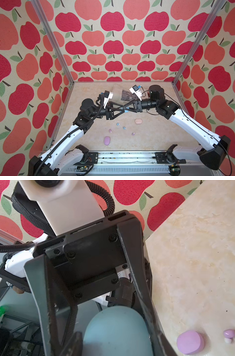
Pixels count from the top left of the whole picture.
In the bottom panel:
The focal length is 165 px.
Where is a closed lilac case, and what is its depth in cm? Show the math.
Pixel: (190, 342)
Edges: (176, 345), (204, 339)
Span in the image = sqrt((204 - 176)^2 + (345 - 339)^2) = 29 px
Actual span: about 6.2 cm
Depth = focal length * actual span / span in the image = 165 * 6.2 / 29 = 35.3 cm
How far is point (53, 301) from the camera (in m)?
0.109
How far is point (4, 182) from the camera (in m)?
0.571
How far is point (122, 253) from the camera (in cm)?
14.4
